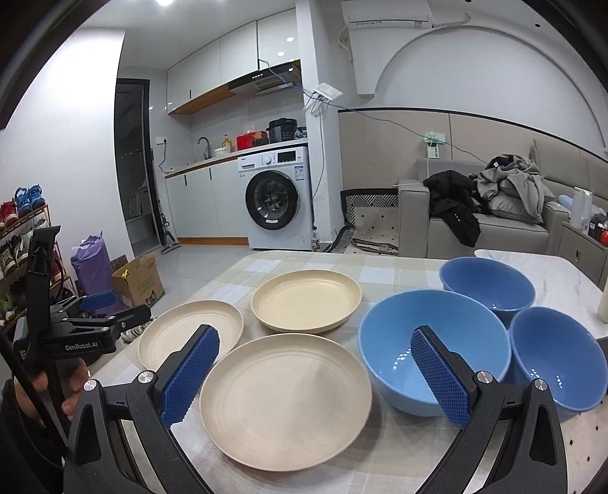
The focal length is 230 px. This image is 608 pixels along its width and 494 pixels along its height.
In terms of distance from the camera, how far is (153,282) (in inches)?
58.01

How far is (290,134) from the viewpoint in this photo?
6.593 feet

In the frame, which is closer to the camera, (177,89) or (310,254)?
(310,254)

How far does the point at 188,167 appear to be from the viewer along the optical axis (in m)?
2.32

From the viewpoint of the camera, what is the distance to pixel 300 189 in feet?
6.17

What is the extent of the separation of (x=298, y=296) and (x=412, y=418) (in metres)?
0.34

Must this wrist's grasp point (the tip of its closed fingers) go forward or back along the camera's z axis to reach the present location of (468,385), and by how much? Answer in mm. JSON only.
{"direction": "back", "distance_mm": 70}

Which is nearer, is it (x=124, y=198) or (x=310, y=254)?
(x=310, y=254)

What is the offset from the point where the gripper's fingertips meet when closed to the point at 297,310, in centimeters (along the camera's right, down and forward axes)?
(-3.5, 5.8, 32.4)

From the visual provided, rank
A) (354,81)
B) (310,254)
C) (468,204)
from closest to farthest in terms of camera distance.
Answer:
(310,254), (468,204), (354,81)

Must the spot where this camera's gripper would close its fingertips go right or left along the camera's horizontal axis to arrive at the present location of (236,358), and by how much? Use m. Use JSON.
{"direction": "left", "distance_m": 0.117}

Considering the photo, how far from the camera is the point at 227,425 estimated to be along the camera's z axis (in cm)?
20.6

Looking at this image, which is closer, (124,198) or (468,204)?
(468,204)

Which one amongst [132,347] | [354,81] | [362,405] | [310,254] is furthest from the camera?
[354,81]

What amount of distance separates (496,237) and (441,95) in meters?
1.51

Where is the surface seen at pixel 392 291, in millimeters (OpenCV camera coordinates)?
(169, 64, 485)

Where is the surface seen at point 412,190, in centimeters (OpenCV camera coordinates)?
(65.4, -47.7, 140.6)

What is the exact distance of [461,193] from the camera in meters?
1.41

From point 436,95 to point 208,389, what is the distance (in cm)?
264.4

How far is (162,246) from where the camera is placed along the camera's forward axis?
2772 millimetres

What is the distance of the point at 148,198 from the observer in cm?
267.3

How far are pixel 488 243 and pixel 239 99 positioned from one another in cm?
298.6

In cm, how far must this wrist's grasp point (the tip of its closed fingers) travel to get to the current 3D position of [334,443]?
16.3

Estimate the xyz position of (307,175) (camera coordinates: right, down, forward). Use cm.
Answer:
(-5.6, -71.5, 183.0)

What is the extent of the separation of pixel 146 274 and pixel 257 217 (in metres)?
1.11

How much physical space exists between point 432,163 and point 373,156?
592mm

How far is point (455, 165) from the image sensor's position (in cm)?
172.0
